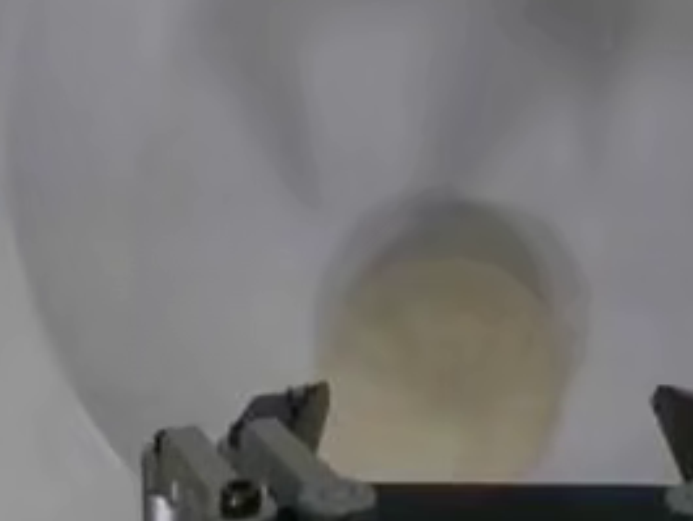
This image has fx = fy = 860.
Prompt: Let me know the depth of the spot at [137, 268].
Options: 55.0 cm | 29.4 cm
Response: 29.4 cm

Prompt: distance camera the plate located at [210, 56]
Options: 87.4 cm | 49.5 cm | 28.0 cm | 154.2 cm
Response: 28.0 cm

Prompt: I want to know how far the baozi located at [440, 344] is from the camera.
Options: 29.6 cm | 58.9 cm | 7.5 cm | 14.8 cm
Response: 29.6 cm

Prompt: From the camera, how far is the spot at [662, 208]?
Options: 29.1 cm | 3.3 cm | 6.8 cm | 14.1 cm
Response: 29.1 cm

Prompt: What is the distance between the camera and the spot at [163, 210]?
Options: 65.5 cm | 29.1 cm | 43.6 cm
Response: 29.1 cm

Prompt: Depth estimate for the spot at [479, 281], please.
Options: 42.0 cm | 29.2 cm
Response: 29.2 cm

